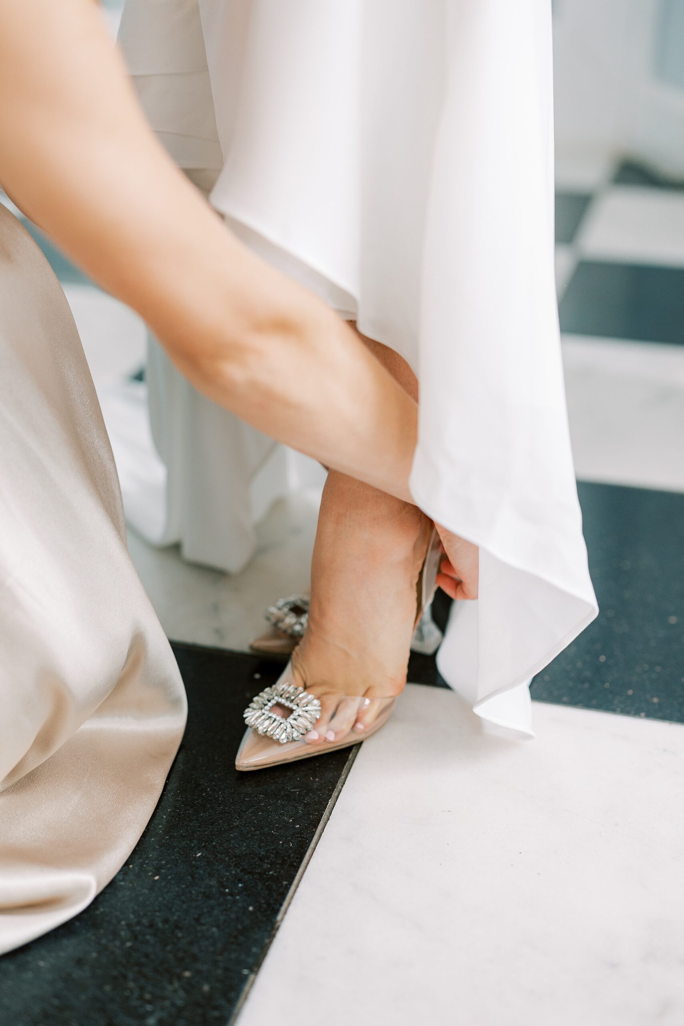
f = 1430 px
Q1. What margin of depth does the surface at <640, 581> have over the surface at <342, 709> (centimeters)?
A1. 19.9 cm

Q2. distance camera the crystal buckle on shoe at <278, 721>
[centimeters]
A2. 108.5 cm

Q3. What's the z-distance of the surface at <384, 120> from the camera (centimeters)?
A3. 96.1 cm

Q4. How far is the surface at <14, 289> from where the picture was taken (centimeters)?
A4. 96.8 cm

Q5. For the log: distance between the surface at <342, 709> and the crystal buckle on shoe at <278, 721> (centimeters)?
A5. 5.3 cm

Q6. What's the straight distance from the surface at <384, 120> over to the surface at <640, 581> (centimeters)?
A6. 53.3 cm

